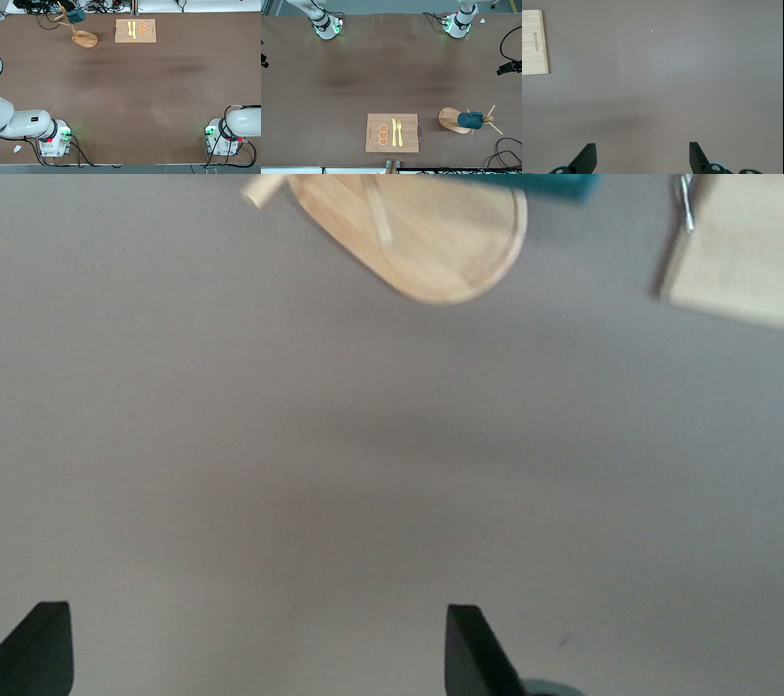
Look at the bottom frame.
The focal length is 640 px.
Question: Shift needed to aim at the rack located at [431, 241], excluding any forward motion in m? Reply in plain English.
Answer: Needs 0.121 metres to the right and 0.163 metres up to point at the rack located at [431, 241].

Question: Along the tool's pointing axis, how far past the tip is the rack located at [431, 241] in m? Reply in plain English.
Answer: 0.384 metres or so.

